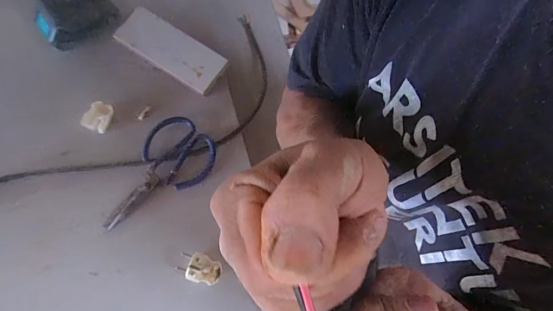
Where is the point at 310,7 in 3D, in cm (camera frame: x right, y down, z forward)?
(14.5, -63.2, 150.1)

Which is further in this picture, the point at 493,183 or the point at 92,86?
the point at 92,86

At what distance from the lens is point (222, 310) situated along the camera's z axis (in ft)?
1.631

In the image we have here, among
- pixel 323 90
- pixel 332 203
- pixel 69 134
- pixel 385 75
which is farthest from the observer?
pixel 69 134

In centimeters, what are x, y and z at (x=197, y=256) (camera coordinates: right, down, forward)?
(-10.9, 13.8, 48.2)

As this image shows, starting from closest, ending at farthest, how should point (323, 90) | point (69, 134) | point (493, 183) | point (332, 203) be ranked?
1. point (332, 203)
2. point (493, 183)
3. point (323, 90)
4. point (69, 134)

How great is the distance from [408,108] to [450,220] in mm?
92

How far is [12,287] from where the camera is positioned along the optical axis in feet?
1.521

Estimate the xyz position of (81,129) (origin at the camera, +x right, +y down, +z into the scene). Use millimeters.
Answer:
(-297, -39, 533)

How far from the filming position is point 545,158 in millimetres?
221

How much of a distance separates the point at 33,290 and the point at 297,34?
1.335 m

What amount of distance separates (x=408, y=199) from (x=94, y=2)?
55.0 cm

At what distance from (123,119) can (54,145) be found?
0.354 feet

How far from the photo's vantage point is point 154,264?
19.68 inches

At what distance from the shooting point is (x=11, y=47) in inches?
21.23

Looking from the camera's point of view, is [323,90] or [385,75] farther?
[323,90]

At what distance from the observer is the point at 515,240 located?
0.209 m

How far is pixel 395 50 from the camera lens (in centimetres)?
24.2

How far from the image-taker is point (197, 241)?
1.664 ft

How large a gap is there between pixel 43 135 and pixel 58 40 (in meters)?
0.148

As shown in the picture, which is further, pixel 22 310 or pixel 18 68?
pixel 18 68

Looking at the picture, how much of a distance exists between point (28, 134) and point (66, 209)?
13.8 cm

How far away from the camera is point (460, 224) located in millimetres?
251
